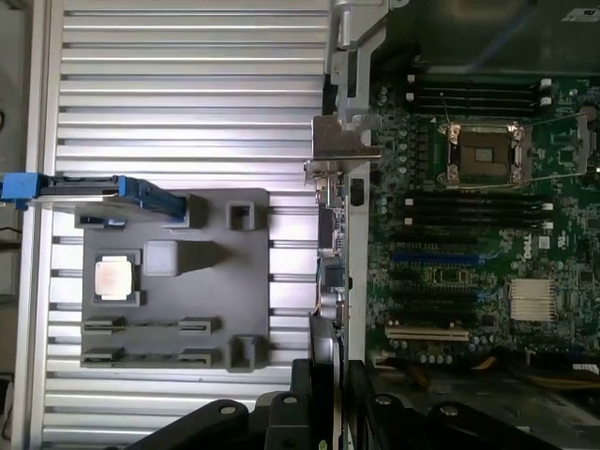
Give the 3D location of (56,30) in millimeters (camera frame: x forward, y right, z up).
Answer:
(452, -300, 247)

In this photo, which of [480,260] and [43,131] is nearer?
[480,260]

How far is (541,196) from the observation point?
0.40 metres

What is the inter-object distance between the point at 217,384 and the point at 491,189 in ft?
1.25

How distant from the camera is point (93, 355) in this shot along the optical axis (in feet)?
1.33

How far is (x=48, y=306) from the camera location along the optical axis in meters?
0.44

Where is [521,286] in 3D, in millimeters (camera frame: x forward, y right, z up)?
(392, 239, -61)

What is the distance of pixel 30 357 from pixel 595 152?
0.69m

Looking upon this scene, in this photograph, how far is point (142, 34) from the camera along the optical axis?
1.470 feet

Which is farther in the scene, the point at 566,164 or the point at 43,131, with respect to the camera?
the point at 43,131

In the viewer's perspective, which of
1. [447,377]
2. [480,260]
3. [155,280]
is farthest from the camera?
[155,280]

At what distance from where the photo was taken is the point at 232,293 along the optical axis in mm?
426

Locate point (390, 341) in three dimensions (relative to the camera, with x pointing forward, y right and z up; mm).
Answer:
(399, 99, -122)

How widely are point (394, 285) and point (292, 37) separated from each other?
0.32 meters

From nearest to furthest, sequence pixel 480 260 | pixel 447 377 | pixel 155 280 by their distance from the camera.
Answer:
pixel 447 377 < pixel 480 260 < pixel 155 280

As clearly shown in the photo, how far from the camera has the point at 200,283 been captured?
16.84 inches

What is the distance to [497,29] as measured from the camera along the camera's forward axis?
0.33 metres

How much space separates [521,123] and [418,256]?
0.621ft

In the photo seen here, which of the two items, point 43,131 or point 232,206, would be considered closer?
point 232,206

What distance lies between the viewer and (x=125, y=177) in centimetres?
27.0

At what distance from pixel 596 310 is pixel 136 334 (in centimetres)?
51.3

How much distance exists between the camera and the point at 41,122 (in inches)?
17.79

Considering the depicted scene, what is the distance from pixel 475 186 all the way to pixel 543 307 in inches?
5.81
